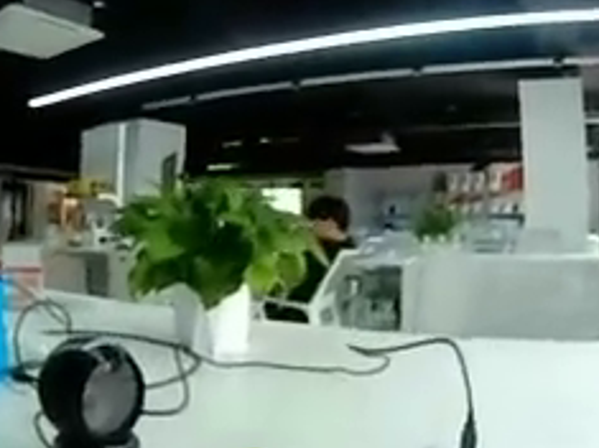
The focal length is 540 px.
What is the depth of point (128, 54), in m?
4.641
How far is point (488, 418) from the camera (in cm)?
58.1
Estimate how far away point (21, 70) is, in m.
4.692
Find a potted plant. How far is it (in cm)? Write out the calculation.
Pixel: (212, 245)
Opposite edges: (142, 199), (262, 297)
Size in pixels = sqrt((262 - 142)^2 + (297 - 199)^2) = 155 px
True size ≈ 26.2 cm
Distance from the camera = focal length * true size / size in pixels = 540 * 26.2 / 155 = 91.3 cm
